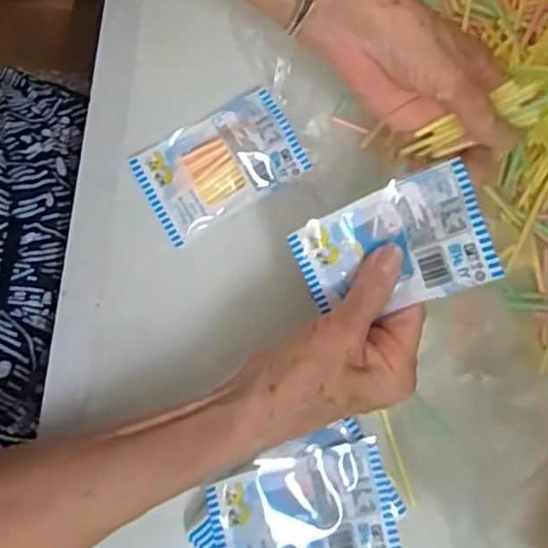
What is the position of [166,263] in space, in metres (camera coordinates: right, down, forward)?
(-0.069, -0.008, 0.432)

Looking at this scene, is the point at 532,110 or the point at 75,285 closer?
the point at 532,110

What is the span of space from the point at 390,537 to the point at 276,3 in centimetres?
31.4

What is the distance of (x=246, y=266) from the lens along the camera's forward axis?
1.431 feet

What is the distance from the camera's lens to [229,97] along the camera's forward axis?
17.65 inches

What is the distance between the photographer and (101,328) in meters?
0.419

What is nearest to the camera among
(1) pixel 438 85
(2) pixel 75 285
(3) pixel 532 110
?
(1) pixel 438 85

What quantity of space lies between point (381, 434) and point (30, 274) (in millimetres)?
248

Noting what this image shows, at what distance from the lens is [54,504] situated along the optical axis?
352mm

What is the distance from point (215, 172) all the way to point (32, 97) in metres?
0.201

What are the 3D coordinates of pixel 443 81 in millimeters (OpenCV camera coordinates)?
(90, -103, 350)

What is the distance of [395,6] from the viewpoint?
33.9cm

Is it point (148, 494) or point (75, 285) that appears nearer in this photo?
point (148, 494)

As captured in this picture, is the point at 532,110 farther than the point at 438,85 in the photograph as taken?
Yes

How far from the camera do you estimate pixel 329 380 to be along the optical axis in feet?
1.157

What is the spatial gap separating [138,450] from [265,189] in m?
0.176

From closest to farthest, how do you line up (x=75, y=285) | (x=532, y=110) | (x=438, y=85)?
(x=438, y=85) → (x=532, y=110) → (x=75, y=285)

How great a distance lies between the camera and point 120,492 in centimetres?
35.9

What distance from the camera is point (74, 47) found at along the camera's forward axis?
80.1 cm

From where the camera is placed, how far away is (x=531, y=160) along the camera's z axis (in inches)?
18.25

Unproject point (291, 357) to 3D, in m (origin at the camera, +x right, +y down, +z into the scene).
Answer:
(0.008, 0.040, 0.353)

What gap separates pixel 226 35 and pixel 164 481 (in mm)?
277

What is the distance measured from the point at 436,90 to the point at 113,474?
260 millimetres
